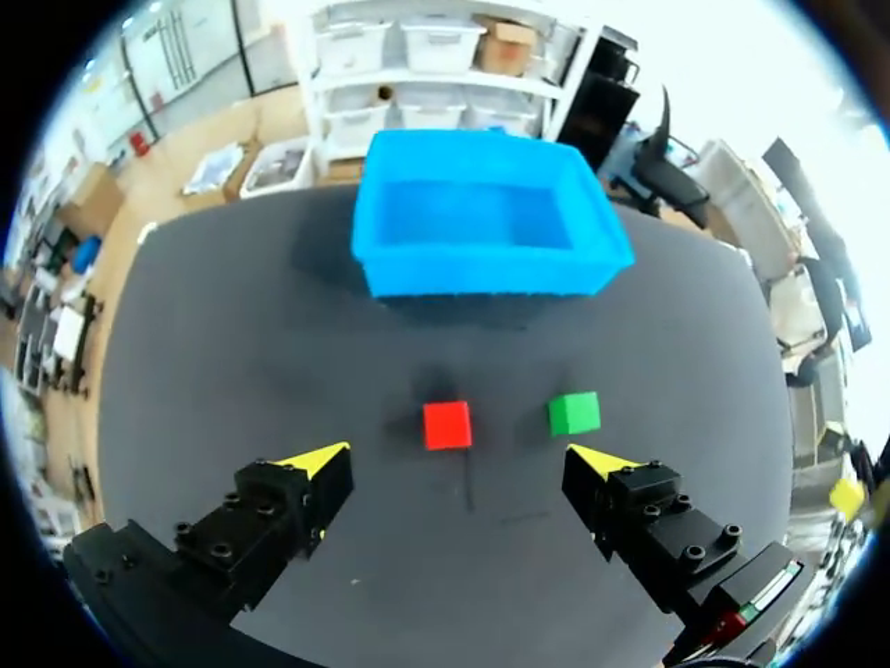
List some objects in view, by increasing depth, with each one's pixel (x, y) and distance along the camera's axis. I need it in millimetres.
red cube: [447, 425], 193 mm
green cube: [579, 412], 208 mm
blue plastic bin: [437, 212], 289 mm
black office chair: [666, 181], 916 mm
white plastic bin: [353, 114], 941 mm
white plastic bin: [422, 106], 980 mm
white plastic bin: [512, 112], 1075 mm
white plastic bin: [287, 164], 1079 mm
cardboard box: [352, 169], 1250 mm

